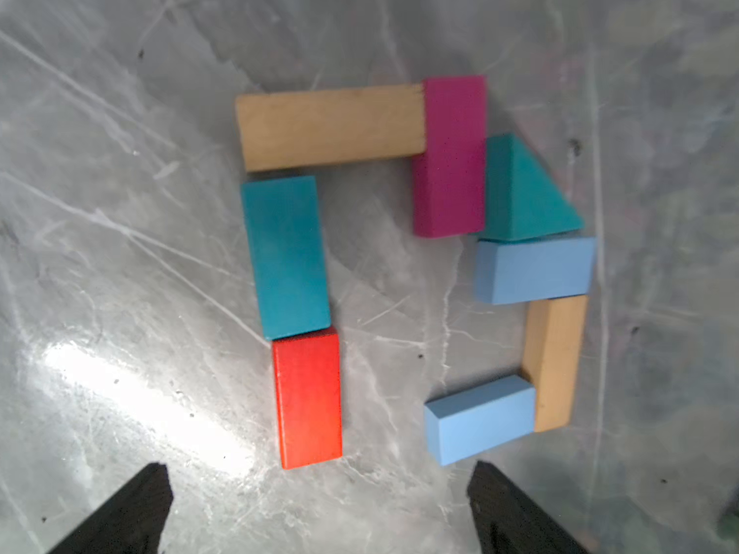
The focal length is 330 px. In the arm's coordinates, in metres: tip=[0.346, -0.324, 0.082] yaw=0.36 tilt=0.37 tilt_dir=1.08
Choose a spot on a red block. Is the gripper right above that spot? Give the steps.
Red block: at (306, 357)
Going straight down, the gripper lands at: (294, 385)
Gap right in the picture ≈ 0.006 m
Gap up in the picture ≈ 0.012 m
Picture right, in the arm's axes = (cos(yaw), sin(yaw)) = (cos(0.36), sin(0.36)) = (0.936, 0.352)
Picture up, in the arm's axes = (-sin(yaw), cos(yaw)) = (-0.352, 0.936)
Move = gap right · picture right + gap up · picture up = 0.006 · (0.936, 0.352) + 0.012 · (-0.352, 0.936) = (0.001, 0.013) m
Goal = tip + move = (0.346, -0.324) + (0.001, 0.013) = (0.347, -0.311) m
Length of the move = √(0.001² + 0.013²) = 0.013 m
Lined up (within 0.02 m)? 0.013 < 0.02, so yes
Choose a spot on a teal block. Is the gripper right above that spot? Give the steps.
Teal block: at (280, 203)
Going straight down, the gripper lands at: (294, 385)
Gap right in the picture ≈ -0.003 m
Gap up in the picture ≈ 0.074 m
Picture right, in the arm's axes = (cos(yaw), sin(yaw)) = (cos(0.36), sin(0.36)) = (0.936, 0.352)
Picture up, in the arm's axes = (-sin(yaw), cos(yaw)) = (-0.352, 0.936)
Move = gap right · picture right + gap up · picture up = -0.003 · (0.936, 0.352) + 0.074 · (-0.352, 0.936) = (-0.029, 0.068) m
Goal = tip + move = (0.346, -0.324) + (-0.029, 0.068) = (0.317, -0.256) m
Length of the move = √((-0.029)² + 0.068²) = 0.074 m
Lined up (within 0.02 m)? 0.074 ≥ 0.02, so no
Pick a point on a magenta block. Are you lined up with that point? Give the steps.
Magenta block: at (451, 166)
Going straight down, the gripper lands at: (294, 385)
Gap right in the picture ≈ 0.070 m
Gap up in the picture ≈ 0.088 m
Picture right, in the arm's axes = (cos(yaw), sin(yaw)) = (cos(0.36), sin(0.36)) = (0.936, 0.352)
Picture up, in the arm's axes = (-sin(yaw), cos(yaw)) = (-0.352, 0.936)
Move = gap right · picture right + gap up · picture up = 0.070 · (0.936, 0.352) + 0.088 · (-0.352, 0.936) = (0.035, 0.107) m
Goal = tip + move = (0.346, -0.324) + (0.035, 0.107) = (0.381, -0.217) m
Length of the move = √(0.035² + 0.107²) = 0.113 m
Lined up (within 0.02 m)? 0.113 ≥ 0.02, so no
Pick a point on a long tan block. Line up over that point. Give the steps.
Long tan block: at (300, 129)
Going straight down, the gripper lands at: (294, 385)
Gap right in the picture ≈ 0.005 m
Gap up in the picture ≈ 0.099 m
Picture right, in the arm's axes = (cos(yaw), sin(yaw)) = (cos(0.36), sin(0.36)) = (0.936, 0.352)
Picture up, in the arm's axes = (-sin(yaw), cos(yaw)) = (-0.352, 0.936)
Move = gap right · picture right + gap up · picture up = 0.005 · (0.936, 0.352) + 0.099 · (-0.352, 0.936) = (-0.030, 0.094) m
Goal = tip + move = (0.346, -0.324) + (-0.030, 0.094) = (0.316, -0.230) m
Length of the move = √((-0.030)² + 0.094²) = 0.099 m
Lined up before the move (within 0.02 m)? 0.099 ≥ 0.02, so no
